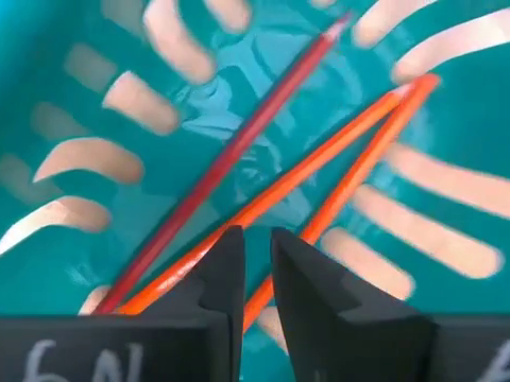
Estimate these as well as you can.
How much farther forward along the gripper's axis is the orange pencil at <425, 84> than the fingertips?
4.5 cm

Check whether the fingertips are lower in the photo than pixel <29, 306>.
no

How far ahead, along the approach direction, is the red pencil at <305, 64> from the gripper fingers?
4.2 cm

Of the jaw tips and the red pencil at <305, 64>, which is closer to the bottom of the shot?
the jaw tips

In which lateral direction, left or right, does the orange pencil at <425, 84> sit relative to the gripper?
right

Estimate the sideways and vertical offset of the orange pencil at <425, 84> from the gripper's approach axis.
6.9 cm right and 4.7 cm up

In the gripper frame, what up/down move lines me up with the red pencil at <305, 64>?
5.5 cm up

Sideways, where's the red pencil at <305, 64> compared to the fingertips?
2.0 cm right

